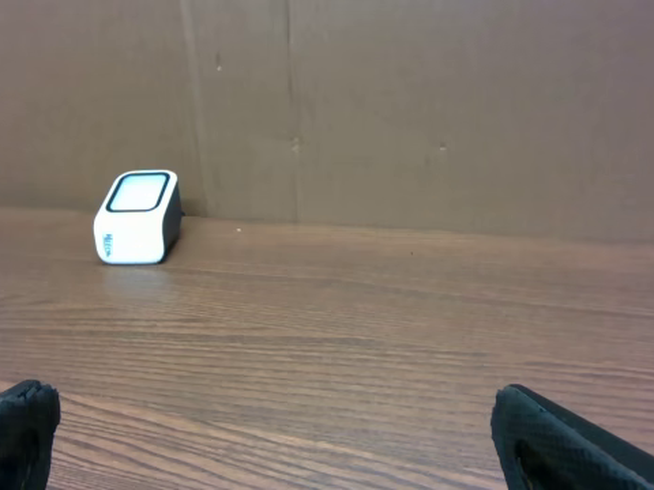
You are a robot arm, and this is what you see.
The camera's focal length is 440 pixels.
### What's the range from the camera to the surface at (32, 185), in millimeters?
It's 753mm away.

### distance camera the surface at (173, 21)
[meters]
It's about 0.571m away.

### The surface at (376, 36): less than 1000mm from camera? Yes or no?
Yes

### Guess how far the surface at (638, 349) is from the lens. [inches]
15.8in.

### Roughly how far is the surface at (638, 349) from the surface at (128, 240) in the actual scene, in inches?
It's about 21.0in.

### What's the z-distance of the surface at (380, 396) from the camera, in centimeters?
About 34.7cm from the camera.

